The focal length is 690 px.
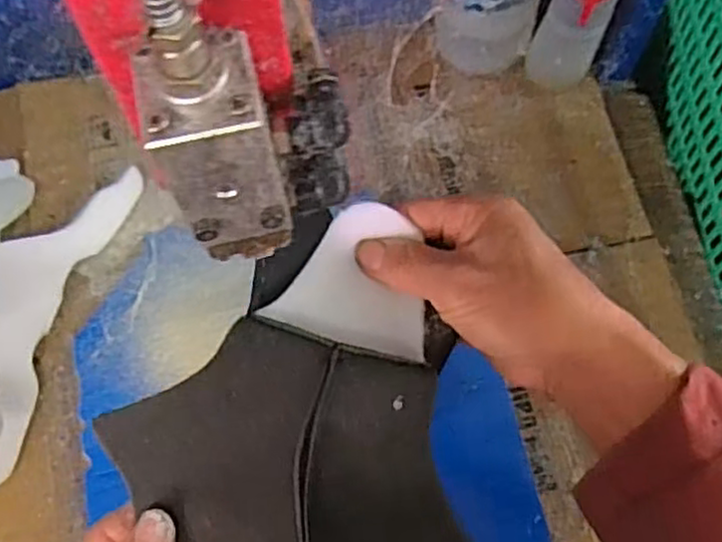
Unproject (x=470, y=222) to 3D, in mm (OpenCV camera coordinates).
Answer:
(52, -21, 332)

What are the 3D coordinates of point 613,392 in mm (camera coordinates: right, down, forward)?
(109, 53, 289)

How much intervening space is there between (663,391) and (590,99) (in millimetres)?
382

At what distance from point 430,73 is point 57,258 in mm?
331

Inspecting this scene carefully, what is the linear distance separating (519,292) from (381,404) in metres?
0.080

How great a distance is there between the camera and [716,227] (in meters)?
0.547

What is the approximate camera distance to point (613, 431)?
296 mm

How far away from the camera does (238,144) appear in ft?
0.693

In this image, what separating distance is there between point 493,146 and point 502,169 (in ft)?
0.073

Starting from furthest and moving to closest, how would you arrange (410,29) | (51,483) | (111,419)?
(410,29) → (51,483) → (111,419)

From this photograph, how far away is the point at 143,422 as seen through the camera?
31.3 cm

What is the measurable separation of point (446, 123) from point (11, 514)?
1.446 ft

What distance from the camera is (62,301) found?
51.5 centimetres

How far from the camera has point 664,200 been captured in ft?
1.883

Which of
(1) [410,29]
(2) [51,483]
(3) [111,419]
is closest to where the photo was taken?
(3) [111,419]

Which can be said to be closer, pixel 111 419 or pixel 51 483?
pixel 111 419

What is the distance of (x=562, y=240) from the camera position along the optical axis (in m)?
0.548

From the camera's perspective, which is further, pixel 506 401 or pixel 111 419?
pixel 506 401

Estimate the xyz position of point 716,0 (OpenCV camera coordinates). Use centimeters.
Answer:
(26.0, -19.3, 52.8)

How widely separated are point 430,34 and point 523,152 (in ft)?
0.416

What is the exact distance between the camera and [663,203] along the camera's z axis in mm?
572

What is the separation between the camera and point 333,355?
317 mm
